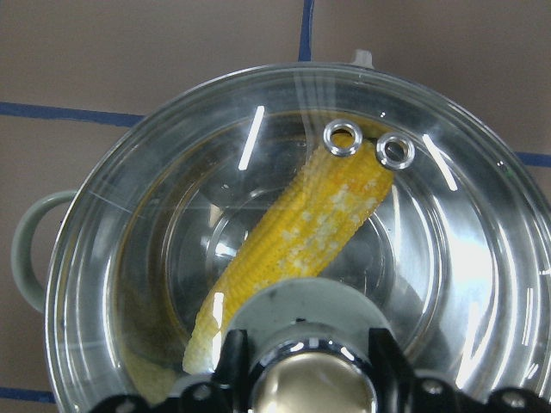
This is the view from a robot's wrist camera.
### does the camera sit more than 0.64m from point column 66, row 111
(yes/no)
No

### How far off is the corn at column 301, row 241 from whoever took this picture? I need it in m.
0.228m

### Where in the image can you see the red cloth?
The camera can't see the red cloth from here.

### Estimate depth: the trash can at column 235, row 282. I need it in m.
I can't spot any trash can.

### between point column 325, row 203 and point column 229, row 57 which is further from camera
Point column 229, row 57

